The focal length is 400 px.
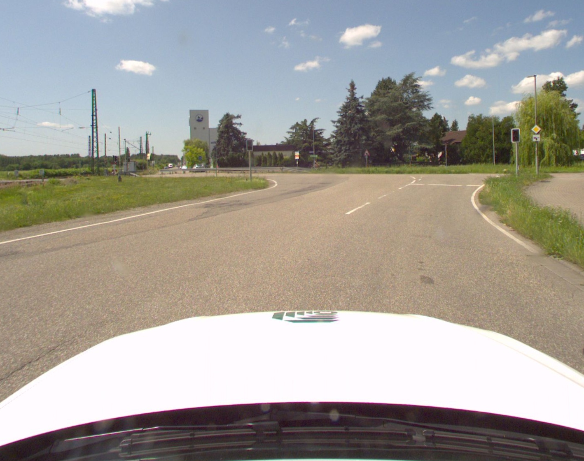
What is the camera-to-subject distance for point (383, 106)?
222 ft

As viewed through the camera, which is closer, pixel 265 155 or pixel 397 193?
pixel 397 193

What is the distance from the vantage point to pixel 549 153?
42.6m

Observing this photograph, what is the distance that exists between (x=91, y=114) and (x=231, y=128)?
23988mm

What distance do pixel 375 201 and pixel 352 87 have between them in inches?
2142

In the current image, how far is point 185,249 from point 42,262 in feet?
6.75

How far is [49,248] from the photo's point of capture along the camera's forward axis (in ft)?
23.1

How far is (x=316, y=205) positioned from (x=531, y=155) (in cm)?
4327

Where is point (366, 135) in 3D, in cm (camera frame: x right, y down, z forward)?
(1237, -1540, 6356)

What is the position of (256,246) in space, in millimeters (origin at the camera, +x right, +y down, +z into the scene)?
(-616, 244, 7203)

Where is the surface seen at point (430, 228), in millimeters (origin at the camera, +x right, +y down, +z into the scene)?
(3000, -55, 8657)

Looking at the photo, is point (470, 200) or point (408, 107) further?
point (408, 107)

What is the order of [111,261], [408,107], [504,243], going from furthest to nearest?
1. [408,107]
2. [504,243]
3. [111,261]

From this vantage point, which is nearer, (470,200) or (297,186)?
(470,200)

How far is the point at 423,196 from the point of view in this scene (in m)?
15.5

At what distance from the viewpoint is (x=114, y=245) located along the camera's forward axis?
7.33m

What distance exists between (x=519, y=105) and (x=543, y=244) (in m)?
47.2

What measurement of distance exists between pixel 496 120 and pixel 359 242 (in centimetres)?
6983

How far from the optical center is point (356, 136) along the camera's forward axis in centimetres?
6350

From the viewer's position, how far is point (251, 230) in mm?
8736

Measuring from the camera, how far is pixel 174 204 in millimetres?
14444

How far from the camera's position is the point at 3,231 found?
9.37 metres

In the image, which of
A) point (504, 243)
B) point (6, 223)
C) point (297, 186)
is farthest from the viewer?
point (297, 186)
